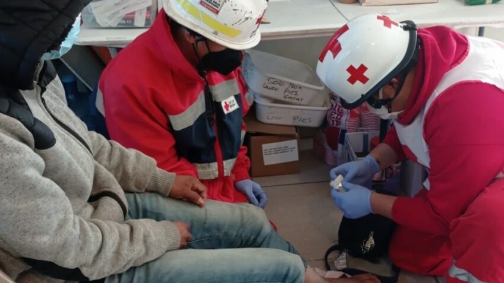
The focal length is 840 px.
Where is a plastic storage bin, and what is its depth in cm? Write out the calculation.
Location: (280, 78)
Opposite edges: (243, 64), (323, 91)
Apparent span = √((323 − 243)² + (91 − 64)²) = 84 px
Real span ≈ 31.7 cm
Distance from the camera = focal length × real span / apparent span = 840 × 31.7 / 84 = 317.0 cm
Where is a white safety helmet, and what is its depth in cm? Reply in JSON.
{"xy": [217, 3], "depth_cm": 230.1}
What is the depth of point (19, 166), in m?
1.75
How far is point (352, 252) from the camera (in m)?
2.82
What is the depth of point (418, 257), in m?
2.74
